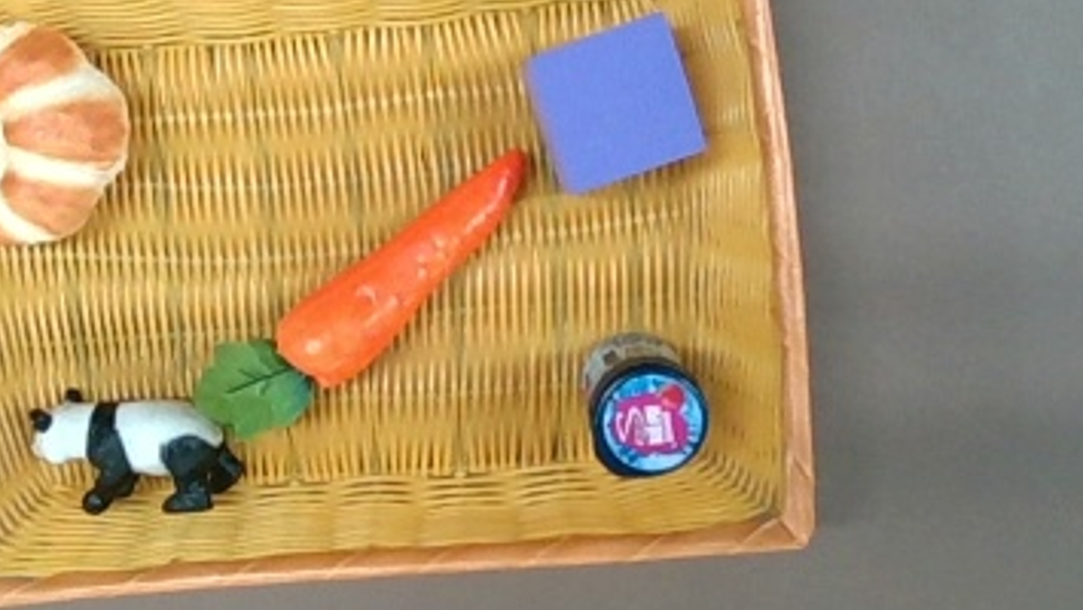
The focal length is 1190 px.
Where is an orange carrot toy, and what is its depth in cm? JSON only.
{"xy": [334, 333], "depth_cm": 52.7}
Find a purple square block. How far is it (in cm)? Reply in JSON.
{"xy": [611, 89], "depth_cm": 49.1}
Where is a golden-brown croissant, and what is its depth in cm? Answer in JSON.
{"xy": [56, 111], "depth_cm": 50.7}
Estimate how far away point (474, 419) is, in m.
0.569
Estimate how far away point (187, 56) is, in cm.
55.2
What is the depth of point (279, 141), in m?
0.557
